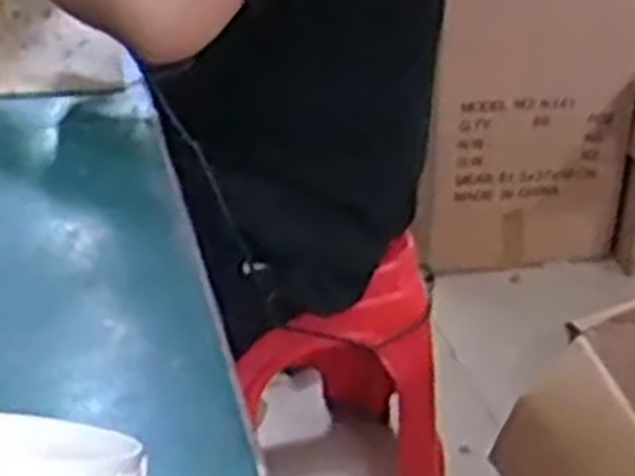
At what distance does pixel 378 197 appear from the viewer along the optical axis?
1.231 m

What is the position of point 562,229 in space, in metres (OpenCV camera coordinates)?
(0.440, -0.015, 1.928)

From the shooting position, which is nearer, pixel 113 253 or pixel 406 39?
pixel 113 253

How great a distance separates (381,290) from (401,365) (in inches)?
3.60

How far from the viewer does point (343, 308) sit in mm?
1202

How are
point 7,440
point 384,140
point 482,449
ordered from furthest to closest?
1. point 482,449
2. point 384,140
3. point 7,440

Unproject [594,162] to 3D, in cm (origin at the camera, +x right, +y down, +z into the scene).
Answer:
(48.0, -13.2, 186.4)

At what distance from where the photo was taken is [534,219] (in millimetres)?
1922

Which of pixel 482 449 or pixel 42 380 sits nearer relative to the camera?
pixel 42 380

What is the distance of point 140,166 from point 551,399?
1.751ft

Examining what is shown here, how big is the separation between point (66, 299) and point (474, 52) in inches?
46.46

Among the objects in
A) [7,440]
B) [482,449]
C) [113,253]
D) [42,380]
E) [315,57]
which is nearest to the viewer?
[7,440]

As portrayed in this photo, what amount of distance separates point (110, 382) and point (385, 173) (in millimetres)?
680

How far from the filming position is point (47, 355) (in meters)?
0.598

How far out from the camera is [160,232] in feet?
2.292

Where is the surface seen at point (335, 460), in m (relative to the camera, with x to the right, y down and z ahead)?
(0.025, 0.310, 1.507)

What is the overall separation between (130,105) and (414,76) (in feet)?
1.387

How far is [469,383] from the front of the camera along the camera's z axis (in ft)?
5.223

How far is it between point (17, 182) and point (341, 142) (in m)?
0.470

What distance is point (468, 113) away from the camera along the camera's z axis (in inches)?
70.25

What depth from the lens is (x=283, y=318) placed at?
1037 mm

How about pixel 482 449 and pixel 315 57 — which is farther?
pixel 482 449

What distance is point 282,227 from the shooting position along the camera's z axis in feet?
3.509
